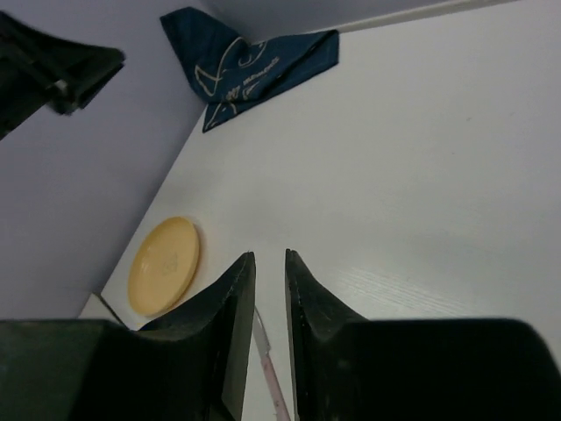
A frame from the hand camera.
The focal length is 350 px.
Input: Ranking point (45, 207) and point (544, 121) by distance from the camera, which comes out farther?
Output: Point (45, 207)
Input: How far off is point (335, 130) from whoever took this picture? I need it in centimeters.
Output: 56.0 cm
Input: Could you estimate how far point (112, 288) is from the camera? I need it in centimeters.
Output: 76.8 cm
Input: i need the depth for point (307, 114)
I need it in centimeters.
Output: 62.1 cm
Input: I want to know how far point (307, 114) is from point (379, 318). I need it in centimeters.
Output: 38.3 cm
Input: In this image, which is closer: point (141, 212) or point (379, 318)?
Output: Point (379, 318)
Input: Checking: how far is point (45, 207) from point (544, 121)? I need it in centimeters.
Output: 85.0 cm
